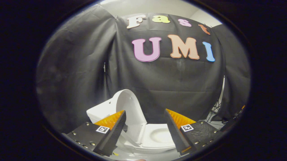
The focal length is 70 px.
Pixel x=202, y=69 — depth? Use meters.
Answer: Close to 0.624 meters.
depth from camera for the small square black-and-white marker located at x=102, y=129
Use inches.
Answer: It's 2.5 inches away.
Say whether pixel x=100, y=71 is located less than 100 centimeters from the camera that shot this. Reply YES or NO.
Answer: YES
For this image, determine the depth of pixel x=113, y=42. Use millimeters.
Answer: I'd estimate 715 millimeters.
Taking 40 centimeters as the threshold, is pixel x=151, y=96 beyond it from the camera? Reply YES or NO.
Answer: YES
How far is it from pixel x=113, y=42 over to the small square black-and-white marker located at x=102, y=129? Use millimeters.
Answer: ~982 millimeters
